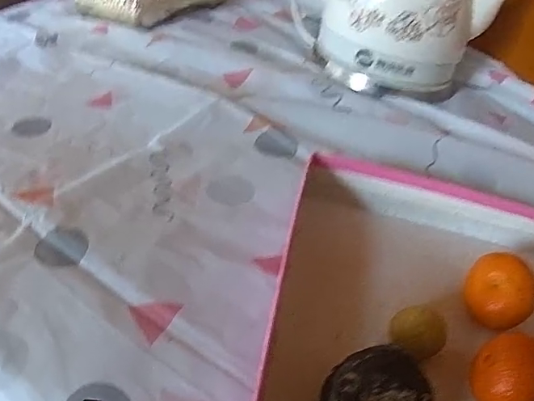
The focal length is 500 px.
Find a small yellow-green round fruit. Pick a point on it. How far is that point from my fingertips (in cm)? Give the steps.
Where the fingertips would meet: pixel (275, 399), depth ≈ 13.1 cm
Small yellow-green round fruit: pixel (417, 329), depth ≈ 21.8 cm
Ahead = object depth − fingertip depth = 21.8 − 13.1 = 8.7 cm
Right of the fingertips ≈ 6.4 cm
Down from the fingertips ≈ -0.8 cm
Distance = √(ahead² + right² + down²) = √(8.7² + 6.4² + (-0.8)²) = 10.8 cm
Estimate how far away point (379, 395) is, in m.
0.182
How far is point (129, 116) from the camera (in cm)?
34.9
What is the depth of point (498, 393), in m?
0.195
